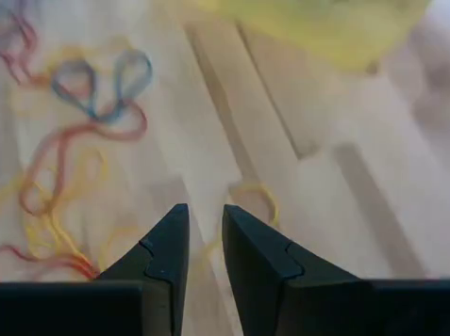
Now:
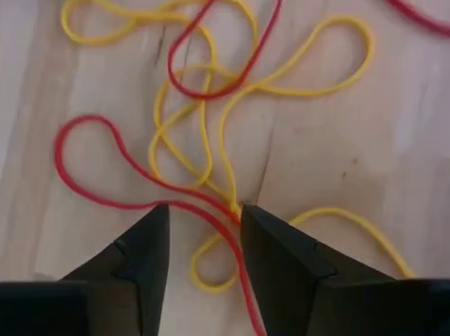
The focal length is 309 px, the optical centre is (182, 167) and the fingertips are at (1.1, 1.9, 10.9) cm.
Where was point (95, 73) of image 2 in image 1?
out of view
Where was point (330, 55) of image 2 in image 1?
[90, 169]
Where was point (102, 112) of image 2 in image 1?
[4, 241]
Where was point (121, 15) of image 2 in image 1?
out of view
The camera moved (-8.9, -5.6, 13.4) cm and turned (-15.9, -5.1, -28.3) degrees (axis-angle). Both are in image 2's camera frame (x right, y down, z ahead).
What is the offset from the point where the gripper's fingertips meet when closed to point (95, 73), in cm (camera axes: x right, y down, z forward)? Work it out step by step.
In image 1: out of view, so can't triangulate
Depth ~ 13.6 cm
Right of the camera = (x - centre x) * depth / focal length = (95 - 182) * 13.6 / 309 = -3.8 cm
Down from the camera = (y - centre y) * depth / focal length = (73 - 167) * 13.6 / 309 = -4.1 cm
Offset = (right, down, depth) - fingertips = (-3.8, -4.1, 13.6) - (1.1, 1.9, 10.9) = (-4.9, -6.0, 2.7) cm
Between the fingers? no
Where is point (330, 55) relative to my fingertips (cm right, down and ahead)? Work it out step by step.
In image 1: (90, 169)
Lens distortion: small
With the camera's turn undone = (90, 169) rotated by (15.9, 5.1, 28.3) degrees = (146, 46)
Parallax in x = 146 - 330 = -184 px
Pixels from centre = 146 - 182 = -36 px
Depth = (focal length * move right - pixels from centre * move ahead) / parallax = (309 * (-8.9) - (-36) * 13.4) / (-184) = (-2750.1 - (-482.4)) / (-184) = -2267.7 / (-184) = 12.3 cm
Right of the camera = (x - centre x) * depth / focal length = (330 - 182) * 12.3 / 309 = 5.9 cm
Down from the camera = (y - centre y) * depth / focal length = (55 - 167) * 12.3 / 309 = -4.5 cm
Offset = (right, down, depth) - fingertips = (5.9, -4.5, 12.3) - (1.1, 1.9, 10.9) = (4.8, -6.4, 1.4) cm
Between the fingers? no
